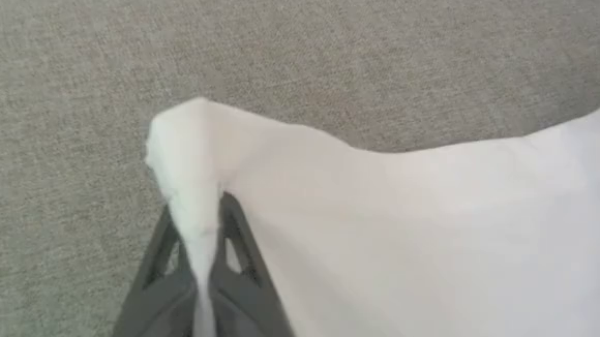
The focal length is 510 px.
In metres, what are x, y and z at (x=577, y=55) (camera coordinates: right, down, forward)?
(0.112, -0.047, 0.223)

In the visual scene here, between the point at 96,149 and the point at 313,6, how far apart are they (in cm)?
10.1

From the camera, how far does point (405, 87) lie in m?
0.190

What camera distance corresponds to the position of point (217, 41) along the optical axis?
0.579 feet

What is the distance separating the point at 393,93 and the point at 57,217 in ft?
0.393

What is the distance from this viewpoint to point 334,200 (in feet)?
0.513

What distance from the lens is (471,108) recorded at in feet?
0.634

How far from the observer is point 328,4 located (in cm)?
20.0

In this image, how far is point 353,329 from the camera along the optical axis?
0.141 metres

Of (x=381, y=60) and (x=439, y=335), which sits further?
(x=381, y=60)

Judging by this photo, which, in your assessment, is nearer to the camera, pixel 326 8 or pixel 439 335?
pixel 439 335

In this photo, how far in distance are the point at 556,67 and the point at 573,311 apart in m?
0.099

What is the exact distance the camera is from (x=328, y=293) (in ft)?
0.467

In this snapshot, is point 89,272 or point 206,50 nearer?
point 89,272

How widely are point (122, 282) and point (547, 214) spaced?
135mm

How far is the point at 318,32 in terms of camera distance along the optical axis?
0.191 metres

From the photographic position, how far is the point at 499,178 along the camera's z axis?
180 mm

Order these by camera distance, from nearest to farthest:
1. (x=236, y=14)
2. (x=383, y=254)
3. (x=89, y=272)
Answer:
(x=89, y=272) < (x=383, y=254) < (x=236, y=14)

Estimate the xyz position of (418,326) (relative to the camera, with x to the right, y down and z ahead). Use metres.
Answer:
(0.032, 0.043, 0.149)

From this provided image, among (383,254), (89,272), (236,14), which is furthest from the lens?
(236,14)

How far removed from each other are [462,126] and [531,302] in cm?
6.0

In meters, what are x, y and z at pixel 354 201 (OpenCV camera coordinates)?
(0.016, 0.010, 0.159)

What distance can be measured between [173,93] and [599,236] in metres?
0.144
